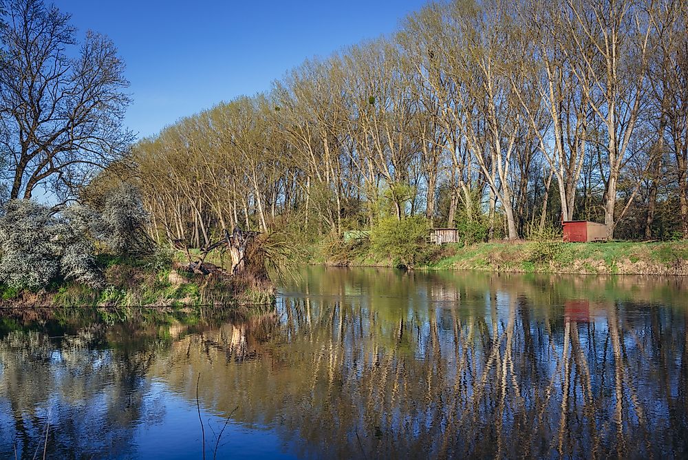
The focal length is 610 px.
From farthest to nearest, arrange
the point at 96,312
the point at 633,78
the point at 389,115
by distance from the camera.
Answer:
the point at 389,115 > the point at 633,78 > the point at 96,312

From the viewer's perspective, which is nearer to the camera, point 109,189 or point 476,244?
point 109,189

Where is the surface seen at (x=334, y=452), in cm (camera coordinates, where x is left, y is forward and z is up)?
(12, 759, -277)

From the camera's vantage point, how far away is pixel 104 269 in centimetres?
2223

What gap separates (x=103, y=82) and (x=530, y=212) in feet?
159

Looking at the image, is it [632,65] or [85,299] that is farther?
[632,65]

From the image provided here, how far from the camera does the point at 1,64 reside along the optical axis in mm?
14203

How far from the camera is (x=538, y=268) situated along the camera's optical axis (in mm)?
37469

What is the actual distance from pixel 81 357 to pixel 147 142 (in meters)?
54.6

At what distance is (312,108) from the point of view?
53281 mm

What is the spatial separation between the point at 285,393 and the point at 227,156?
5124 centimetres

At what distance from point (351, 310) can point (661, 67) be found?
2930 centimetres

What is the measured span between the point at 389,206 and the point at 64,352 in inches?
1420

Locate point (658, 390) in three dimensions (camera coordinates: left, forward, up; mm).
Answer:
(-5183, 10047, -2645)

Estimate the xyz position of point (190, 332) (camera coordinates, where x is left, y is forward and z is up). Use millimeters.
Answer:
(4105, 16359, -2758)

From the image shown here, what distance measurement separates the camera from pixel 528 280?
31812 mm

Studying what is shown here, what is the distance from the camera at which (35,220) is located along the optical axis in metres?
21.6

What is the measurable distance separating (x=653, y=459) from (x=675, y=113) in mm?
37197

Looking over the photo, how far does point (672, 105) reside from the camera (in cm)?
3884

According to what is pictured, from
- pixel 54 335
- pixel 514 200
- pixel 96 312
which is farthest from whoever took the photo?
pixel 514 200

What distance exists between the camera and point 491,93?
4203 centimetres

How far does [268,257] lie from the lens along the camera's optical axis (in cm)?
2244
